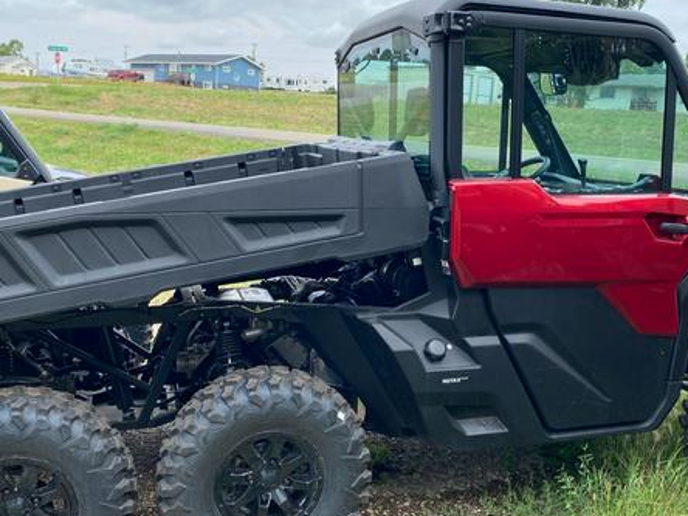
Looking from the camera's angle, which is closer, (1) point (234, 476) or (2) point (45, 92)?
(1) point (234, 476)

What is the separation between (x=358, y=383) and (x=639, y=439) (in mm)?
1550

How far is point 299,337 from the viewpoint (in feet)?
12.6

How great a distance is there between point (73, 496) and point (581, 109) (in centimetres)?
259

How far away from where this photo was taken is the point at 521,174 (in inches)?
140

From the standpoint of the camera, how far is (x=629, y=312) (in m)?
3.69

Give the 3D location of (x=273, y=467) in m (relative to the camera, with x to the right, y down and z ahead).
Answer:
(-0.27, 0.79, 3.32)

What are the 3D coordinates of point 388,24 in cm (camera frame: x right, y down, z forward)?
(20, -104, 392)

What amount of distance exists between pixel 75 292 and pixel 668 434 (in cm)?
297

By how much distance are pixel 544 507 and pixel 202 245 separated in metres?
1.89

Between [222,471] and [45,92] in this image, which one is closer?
[222,471]

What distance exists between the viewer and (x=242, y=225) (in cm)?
325

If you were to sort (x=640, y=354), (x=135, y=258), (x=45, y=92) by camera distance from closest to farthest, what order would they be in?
(x=135, y=258) < (x=640, y=354) < (x=45, y=92)

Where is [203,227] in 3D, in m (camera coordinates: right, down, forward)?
(-0.51, -0.11, 3.19)

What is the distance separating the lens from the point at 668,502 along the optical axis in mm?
3624

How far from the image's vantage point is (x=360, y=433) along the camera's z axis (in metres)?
3.38

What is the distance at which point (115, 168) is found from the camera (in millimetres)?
17101

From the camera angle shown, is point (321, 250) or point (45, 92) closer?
point (321, 250)

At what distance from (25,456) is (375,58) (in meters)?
2.31

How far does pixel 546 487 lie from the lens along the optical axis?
3838 millimetres

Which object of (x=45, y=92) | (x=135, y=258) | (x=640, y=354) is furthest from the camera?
(x=45, y=92)

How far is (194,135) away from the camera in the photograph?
2361 centimetres

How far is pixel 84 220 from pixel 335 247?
3.01 ft
